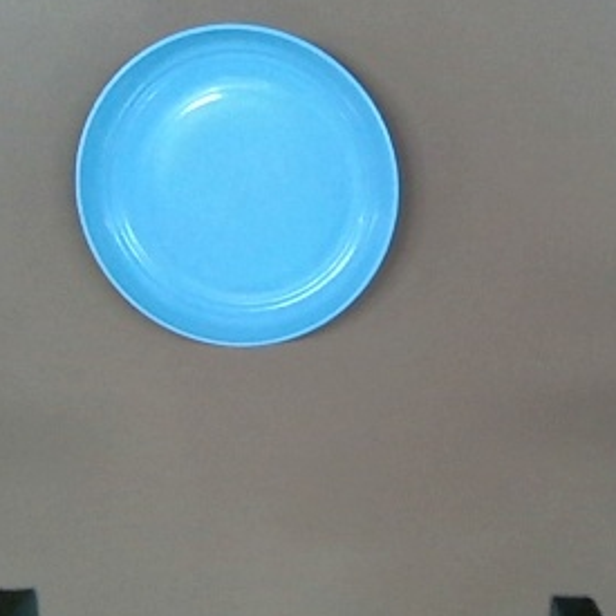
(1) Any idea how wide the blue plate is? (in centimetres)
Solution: around 20.2 cm
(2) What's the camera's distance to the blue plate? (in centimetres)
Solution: around 55.1 cm
